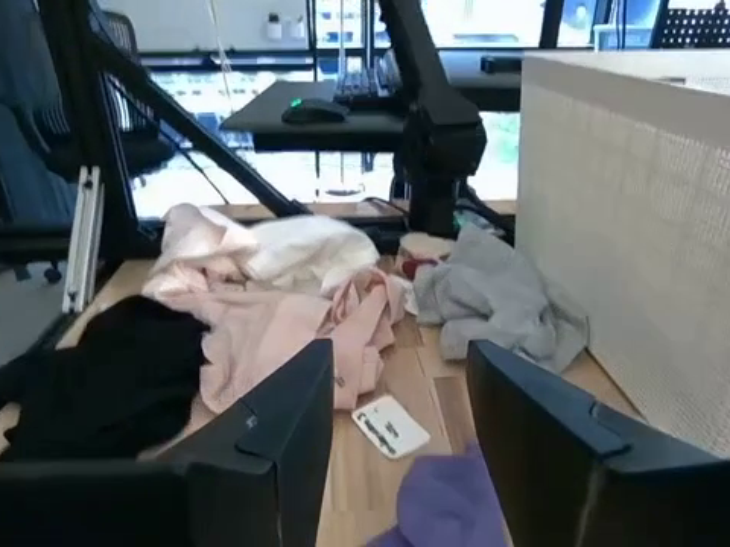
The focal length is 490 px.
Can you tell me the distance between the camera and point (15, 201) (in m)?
2.015

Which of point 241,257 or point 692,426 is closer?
point 692,426

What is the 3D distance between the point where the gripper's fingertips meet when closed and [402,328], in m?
0.344

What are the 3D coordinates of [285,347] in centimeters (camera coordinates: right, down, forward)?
(-6.1, 5.6, 37.5)

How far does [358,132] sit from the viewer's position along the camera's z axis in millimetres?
912

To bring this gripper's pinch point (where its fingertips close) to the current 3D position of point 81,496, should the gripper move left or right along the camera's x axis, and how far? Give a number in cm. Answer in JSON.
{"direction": "left", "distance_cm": 3.1}

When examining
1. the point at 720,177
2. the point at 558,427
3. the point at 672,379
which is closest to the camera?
the point at 558,427

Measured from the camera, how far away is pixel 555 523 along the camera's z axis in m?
0.069

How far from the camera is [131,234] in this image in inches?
21.99

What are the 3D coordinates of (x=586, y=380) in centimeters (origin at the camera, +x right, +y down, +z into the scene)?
(17.4, 8.4, 38.7)

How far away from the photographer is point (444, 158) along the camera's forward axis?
1.672 feet

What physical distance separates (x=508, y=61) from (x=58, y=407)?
0.894 m

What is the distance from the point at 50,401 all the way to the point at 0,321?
7.047ft

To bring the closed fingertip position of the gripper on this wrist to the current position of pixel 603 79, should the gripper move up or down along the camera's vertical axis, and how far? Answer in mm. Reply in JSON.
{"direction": "up", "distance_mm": 155}

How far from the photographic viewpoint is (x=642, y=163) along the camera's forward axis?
0.314 m

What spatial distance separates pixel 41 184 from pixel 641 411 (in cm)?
246.8

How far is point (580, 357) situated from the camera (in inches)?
16.34

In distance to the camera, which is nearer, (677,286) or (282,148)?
(677,286)

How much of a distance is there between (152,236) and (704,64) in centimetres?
62.1

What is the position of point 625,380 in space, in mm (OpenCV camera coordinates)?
(195, 80, 366)

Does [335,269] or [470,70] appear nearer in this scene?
[335,269]

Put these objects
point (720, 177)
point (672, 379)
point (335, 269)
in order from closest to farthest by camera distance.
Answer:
point (720, 177) → point (672, 379) → point (335, 269)

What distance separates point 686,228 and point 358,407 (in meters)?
0.239

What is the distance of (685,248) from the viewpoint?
285 mm

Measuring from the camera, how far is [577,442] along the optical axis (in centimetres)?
6.3

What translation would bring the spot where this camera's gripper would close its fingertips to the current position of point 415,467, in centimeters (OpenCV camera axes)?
(2.1, 10.2, 19.7)

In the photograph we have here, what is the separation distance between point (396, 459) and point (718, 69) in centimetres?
51.0
